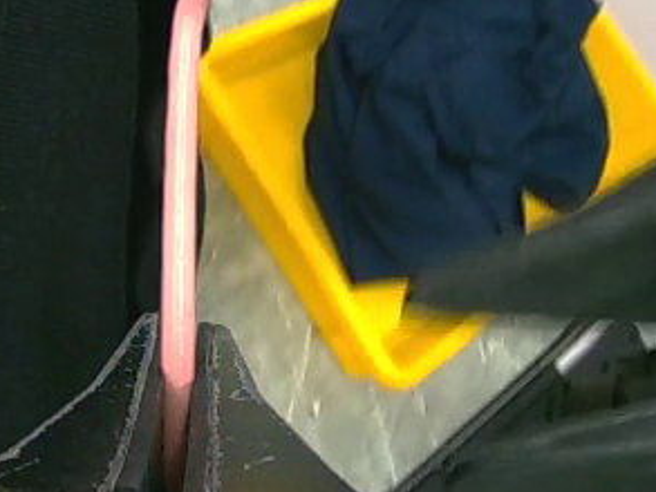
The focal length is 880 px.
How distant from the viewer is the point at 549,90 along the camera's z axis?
0.69m

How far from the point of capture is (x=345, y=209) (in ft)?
2.00

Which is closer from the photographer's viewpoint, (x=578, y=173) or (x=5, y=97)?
(x=5, y=97)

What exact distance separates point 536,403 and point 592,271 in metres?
0.48

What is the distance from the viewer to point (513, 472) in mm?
163

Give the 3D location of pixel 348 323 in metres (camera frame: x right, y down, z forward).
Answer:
(0.011, 0.047, 0.538)

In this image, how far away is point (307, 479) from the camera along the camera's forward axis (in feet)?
0.27

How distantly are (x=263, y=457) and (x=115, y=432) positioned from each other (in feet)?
0.06

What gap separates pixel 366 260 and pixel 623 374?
7.15 inches

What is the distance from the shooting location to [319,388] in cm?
57.8

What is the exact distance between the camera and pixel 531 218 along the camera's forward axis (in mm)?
708

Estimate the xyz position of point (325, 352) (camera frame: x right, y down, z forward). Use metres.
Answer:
(-0.003, 0.071, 0.588)

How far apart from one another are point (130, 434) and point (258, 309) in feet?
1.59

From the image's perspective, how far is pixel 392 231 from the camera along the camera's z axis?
607mm

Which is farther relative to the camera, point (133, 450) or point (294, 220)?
point (294, 220)

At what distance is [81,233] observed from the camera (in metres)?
0.16

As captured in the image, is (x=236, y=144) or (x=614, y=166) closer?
(x=236, y=144)

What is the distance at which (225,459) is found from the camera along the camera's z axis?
3.36 inches

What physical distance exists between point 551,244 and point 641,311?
0.04m

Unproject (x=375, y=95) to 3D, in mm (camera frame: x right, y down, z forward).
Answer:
(31, -104, 610)

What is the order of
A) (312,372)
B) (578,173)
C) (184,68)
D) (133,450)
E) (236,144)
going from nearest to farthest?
(133,450)
(184,68)
(236,144)
(312,372)
(578,173)

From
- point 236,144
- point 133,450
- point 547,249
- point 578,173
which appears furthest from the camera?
point 578,173

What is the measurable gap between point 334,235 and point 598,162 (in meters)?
0.24
